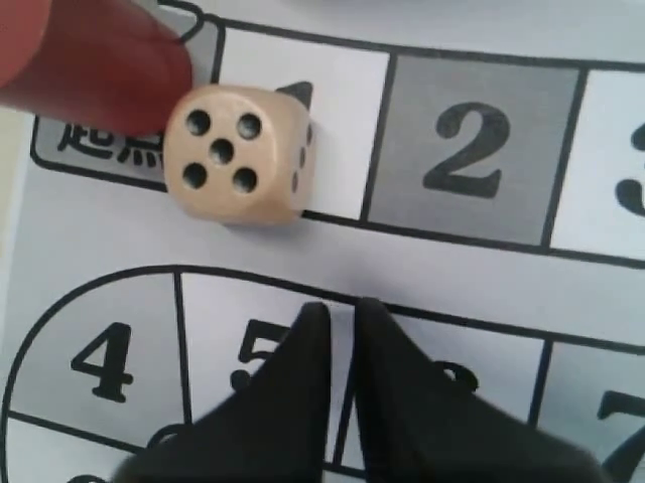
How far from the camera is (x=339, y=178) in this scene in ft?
0.437

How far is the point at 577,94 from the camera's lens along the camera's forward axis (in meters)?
0.122

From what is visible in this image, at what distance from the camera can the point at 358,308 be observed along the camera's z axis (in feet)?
0.365

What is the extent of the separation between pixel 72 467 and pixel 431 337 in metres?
0.114

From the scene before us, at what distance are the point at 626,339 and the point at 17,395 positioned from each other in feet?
0.560

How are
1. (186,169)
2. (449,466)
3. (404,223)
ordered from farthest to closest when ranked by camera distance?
(404,223)
(186,169)
(449,466)

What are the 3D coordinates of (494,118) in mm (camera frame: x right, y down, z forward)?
(44, -26, 126)

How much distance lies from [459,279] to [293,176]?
0.052 metres

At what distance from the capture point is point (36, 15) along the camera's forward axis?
85 mm

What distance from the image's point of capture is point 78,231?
0.146m

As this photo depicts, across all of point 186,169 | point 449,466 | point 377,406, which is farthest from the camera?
point 186,169

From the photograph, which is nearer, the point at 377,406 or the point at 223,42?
the point at 377,406

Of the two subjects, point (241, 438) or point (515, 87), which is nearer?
point (241, 438)

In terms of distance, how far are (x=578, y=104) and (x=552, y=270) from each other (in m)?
0.041

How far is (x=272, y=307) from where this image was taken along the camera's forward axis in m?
0.138

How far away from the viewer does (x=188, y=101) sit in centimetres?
10.9

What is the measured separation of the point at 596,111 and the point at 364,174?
58 mm

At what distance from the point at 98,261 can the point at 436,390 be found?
0.109 metres

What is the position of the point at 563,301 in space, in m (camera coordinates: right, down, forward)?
(0.061, 0.020, 0.125)

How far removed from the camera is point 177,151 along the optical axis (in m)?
0.110

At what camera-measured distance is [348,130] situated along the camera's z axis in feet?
0.433

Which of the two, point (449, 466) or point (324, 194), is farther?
point (324, 194)

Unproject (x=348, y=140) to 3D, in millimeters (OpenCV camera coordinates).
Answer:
(7, -22, 132)
